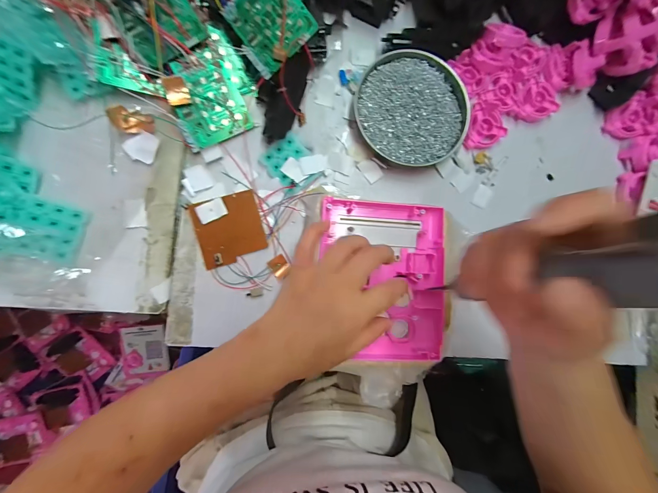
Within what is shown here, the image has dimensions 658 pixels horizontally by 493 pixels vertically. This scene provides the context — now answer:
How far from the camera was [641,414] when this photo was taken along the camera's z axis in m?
0.390

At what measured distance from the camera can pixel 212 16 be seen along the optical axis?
0.963 ft

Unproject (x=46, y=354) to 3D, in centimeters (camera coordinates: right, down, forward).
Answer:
(-84.4, 32.5, 83.0)

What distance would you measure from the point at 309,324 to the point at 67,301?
0.258 meters

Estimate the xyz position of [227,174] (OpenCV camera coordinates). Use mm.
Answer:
(-115, -83, 316)

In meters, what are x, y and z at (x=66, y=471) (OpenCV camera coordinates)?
(-0.188, 0.161, 0.199)

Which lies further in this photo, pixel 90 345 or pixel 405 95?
pixel 90 345

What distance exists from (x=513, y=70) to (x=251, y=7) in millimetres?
317

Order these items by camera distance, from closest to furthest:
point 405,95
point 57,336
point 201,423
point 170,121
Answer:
1. point 201,423
2. point 170,121
3. point 405,95
4. point 57,336

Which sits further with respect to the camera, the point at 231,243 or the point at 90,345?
the point at 90,345

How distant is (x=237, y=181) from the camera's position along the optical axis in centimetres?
31.5

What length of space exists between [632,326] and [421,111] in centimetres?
40.3

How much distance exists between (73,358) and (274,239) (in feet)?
3.094

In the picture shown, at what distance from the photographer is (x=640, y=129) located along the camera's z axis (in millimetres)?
370

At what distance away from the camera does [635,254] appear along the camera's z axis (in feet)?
0.374

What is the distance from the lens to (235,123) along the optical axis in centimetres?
31.0

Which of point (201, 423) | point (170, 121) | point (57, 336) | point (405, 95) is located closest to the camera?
point (201, 423)

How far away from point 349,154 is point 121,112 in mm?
241

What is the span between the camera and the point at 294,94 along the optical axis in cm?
31.7

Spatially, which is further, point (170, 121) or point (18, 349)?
point (18, 349)

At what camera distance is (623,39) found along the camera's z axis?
0.320 meters

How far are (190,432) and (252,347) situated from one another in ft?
0.259

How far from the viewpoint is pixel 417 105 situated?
1.064 feet
